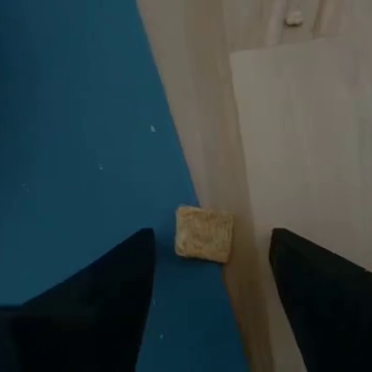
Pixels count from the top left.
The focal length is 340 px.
Tell me how to nudge the arm so it's aiming right at the stray cereal square located at <203, 231>.

The offset is 0.2 inches left and 0.3 inches up.

